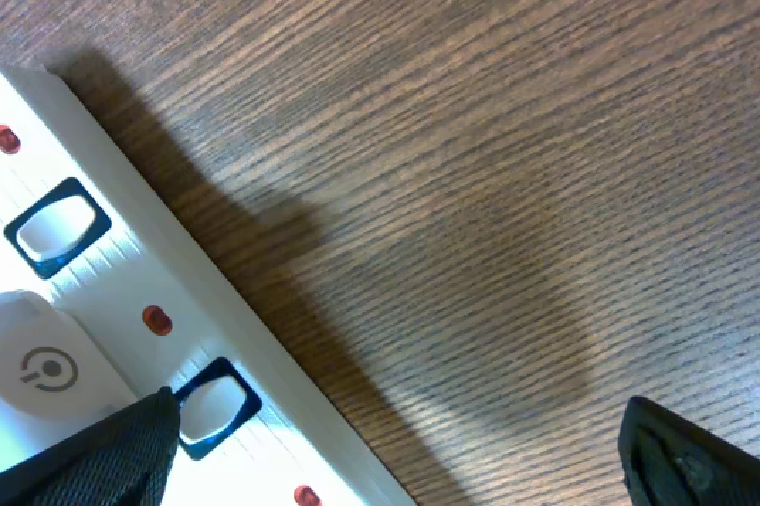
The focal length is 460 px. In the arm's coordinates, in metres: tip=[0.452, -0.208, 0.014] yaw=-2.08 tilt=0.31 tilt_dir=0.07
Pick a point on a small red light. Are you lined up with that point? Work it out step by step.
Small red light: pixel (4, 138)
Spot straight below the gripper: (415, 370)
Error right in the picture: about -0.096 m
Error up in the picture: about 0.057 m
Picture right, in the arm's axes = (cos(yaw), sin(yaw)) = (cos(-2.08), sin(-2.08)) = (-0.487, -0.873)
Picture up, in the arm's axes = (-sin(yaw), cos(yaw)) = (0.873, -0.487)
Move = error right * picture right + error up * picture up = -0.096 * (-0.487, -0.873) + 0.057 * (0.873, -0.487) = (0.097, 0.056) m
Target = tip + move = (0.452, -0.208) + (0.097, 0.056) = (0.549, -0.152) m
Distance to move = sqrt(0.097^2 + 0.056^2) = 0.112 m
Lined up (within 0.02 m)? 0.112 >= 0.02, so no
